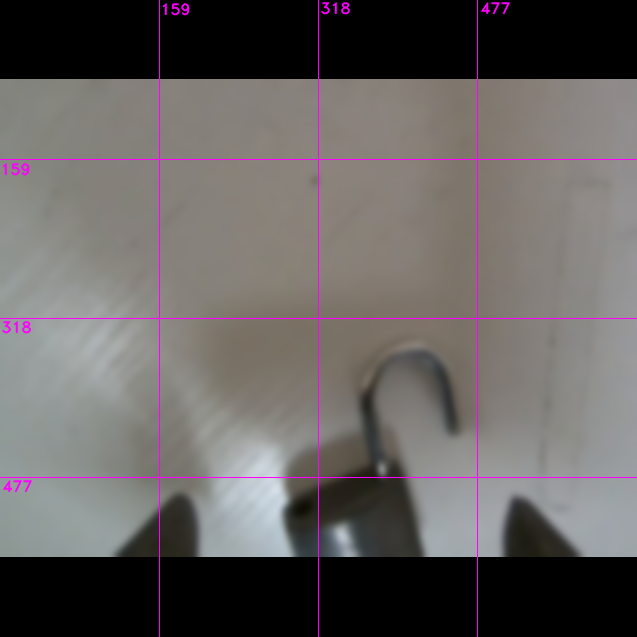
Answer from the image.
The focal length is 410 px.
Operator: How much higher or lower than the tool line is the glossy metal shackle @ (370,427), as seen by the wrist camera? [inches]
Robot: up by 0.4 in
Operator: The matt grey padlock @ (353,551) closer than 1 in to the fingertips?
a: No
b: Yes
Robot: b
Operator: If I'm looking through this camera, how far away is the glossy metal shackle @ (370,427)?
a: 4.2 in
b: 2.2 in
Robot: a
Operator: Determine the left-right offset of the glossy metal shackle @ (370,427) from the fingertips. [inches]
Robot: right by 0.2 in
